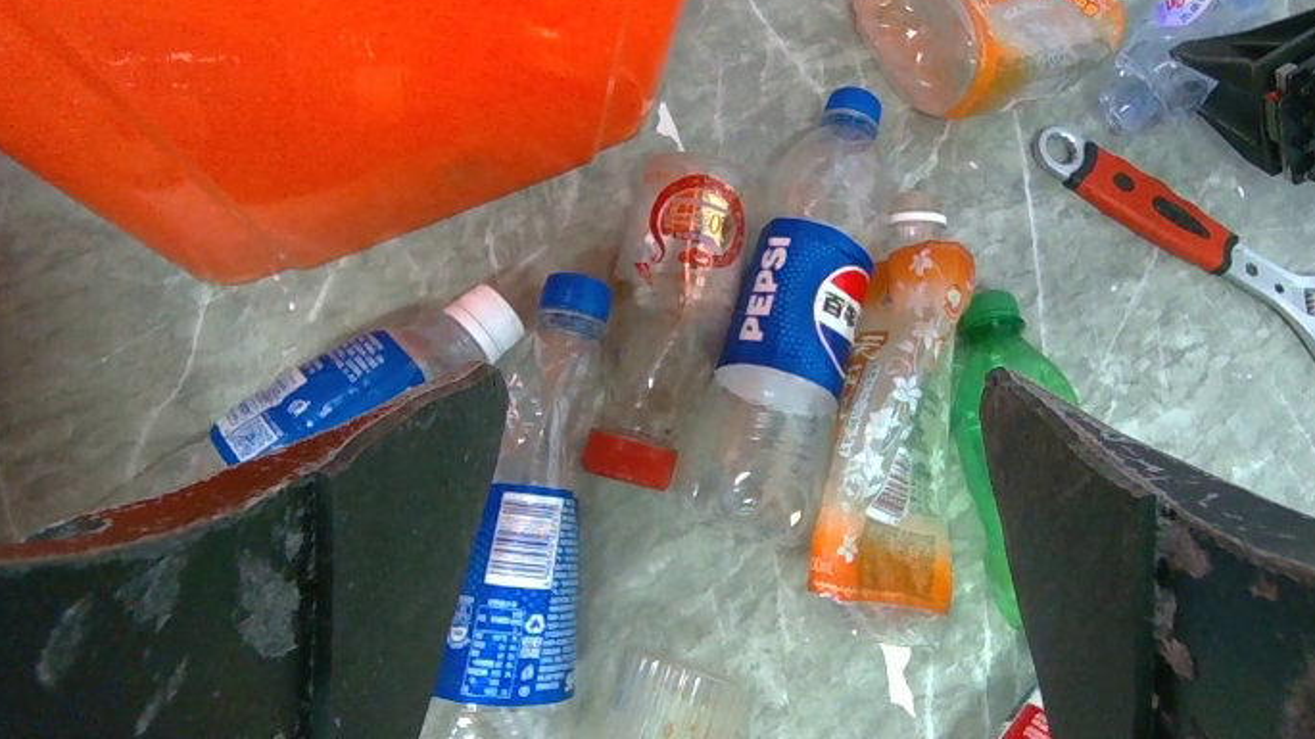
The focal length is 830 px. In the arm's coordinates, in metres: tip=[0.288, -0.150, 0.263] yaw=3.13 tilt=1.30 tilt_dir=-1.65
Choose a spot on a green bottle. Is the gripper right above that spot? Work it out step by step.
Green bottle: at (993, 346)
Where the gripper would land: (623, 532)
Offset right in the image ≈ 0.171 m
Offset up in the image ≈ 0.092 m
Image right, in the arm's axes = (cos(yaw), sin(yaw)) = (cos(3.13), sin(3.13)) = (-1.000, 0.012)
Image up, in the arm's axes = (-sin(yaw), cos(yaw)) = (-0.012, -1.000)
Move = offset right × image right + offset up × image up = 0.171 × (-1.000, 0.012) + 0.092 × (-0.012, -1.000) = (-0.172, -0.090) m
Goal = tip + move = (0.288, -0.150) + (-0.172, -0.090) = (0.116, -0.240) m
Length of the move = √((-0.172)² + (-0.090)²) = 0.194 m
Lined up (within 0.02 m)? 0.194 ≥ 0.02, so no
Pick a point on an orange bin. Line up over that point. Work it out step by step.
Orange bin: at (319, 20)
Where the gripper would land: (623, 532)
Offset right in the image ≈ -0.112 m
Offset up in the image ≈ 0.121 m
Image right, in the arm's axes = (cos(yaw), sin(yaw)) = (cos(3.13), sin(3.13)) = (-1.000, 0.012)
Image up, in the arm's axes = (-sin(yaw), cos(yaw)) = (-0.012, -1.000)
Move = offset right × image right + offset up × image up = -0.112 × (-1.000, 0.012) + 0.121 × (-0.012, -1.000) = (0.111, -0.122) m
Goal = tip + move = (0.288, -0.150) + (0.111, -0.122) = (0.399, -0.272) m
Length of the move = √(0.111² + (-0.122)²) = 0.165 m
Lined up before the move (within 0.02 m)? 0.165 ≥ 0.02, so no
